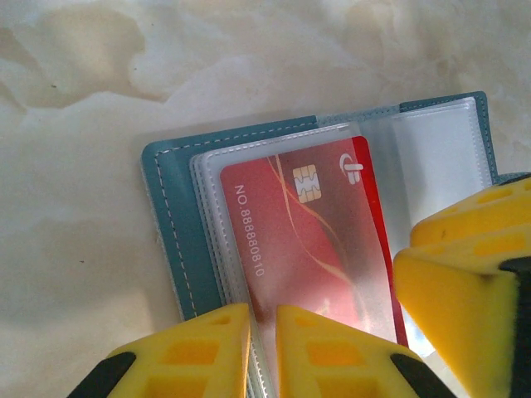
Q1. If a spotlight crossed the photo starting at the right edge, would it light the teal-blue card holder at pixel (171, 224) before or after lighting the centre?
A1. After.

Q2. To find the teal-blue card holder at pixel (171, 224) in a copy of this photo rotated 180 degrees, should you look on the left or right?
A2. Right.

